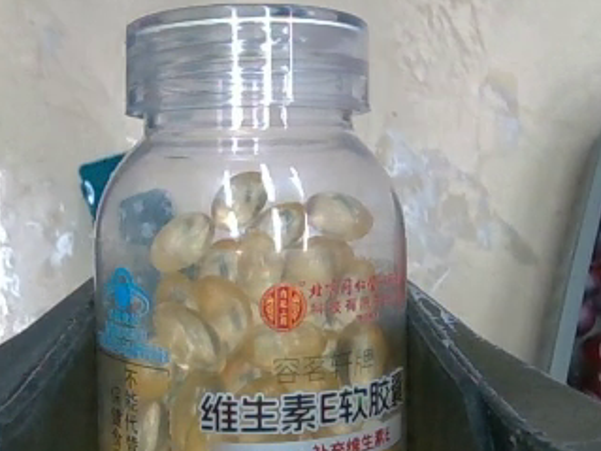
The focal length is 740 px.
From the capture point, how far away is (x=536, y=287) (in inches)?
16.96

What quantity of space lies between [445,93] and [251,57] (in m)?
0.38

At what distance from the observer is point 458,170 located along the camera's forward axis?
0.45 metres

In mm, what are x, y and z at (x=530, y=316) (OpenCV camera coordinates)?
(128, 50, 424)

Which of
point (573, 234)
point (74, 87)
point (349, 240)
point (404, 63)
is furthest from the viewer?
point (404, 63)

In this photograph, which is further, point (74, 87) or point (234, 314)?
point (74, 87)

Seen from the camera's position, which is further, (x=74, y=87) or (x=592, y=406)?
(x=74, y=87)

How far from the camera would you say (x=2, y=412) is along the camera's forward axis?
3.12 inches

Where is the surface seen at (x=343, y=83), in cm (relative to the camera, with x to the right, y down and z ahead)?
(0.6, -2.1, 11.2)

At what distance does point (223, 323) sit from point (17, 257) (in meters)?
0.32

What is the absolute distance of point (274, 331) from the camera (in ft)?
0.33

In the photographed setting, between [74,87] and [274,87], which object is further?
[74,87]

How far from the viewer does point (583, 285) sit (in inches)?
14.39

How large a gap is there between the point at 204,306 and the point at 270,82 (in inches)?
1.30

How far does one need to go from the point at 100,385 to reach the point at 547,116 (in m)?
0.41

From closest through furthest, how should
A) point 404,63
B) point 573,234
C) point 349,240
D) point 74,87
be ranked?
point 349,240
point 573,234
point 74,87
point 404,63

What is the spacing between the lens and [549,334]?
377 mm

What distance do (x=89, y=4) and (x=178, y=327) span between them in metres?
0.39

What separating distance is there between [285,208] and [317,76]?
21 mm

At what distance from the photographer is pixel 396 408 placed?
4.44 inches

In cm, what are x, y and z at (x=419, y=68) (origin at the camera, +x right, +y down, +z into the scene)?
(7.4, -9.9, 47.0)

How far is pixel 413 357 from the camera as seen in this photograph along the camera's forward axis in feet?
0.39

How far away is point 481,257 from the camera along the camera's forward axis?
0.43 m
